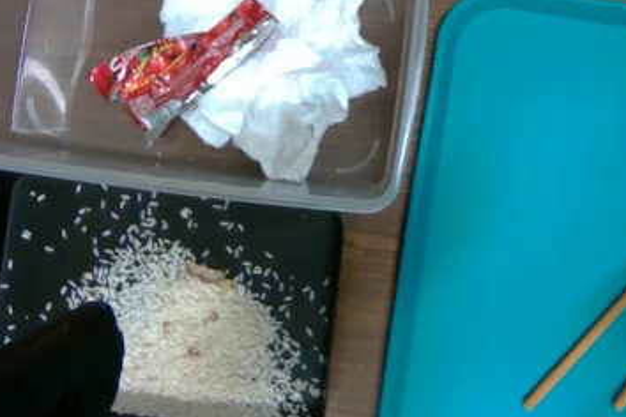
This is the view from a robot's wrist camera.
1. Need to know: does aligning with the black tray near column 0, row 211 require a leftward move of the jaws? (Y/N)
Y.
2. Sideways move to line up with the red wrapper, please. Roughly is fine. Don't use digits.
Left by one hundred sixty-three millimetres.
3. In this image, how far are the gripper's fingertips from the white tissue? Roughly is fine. Don't use digits.
Three hundred thirty-four millimetres.
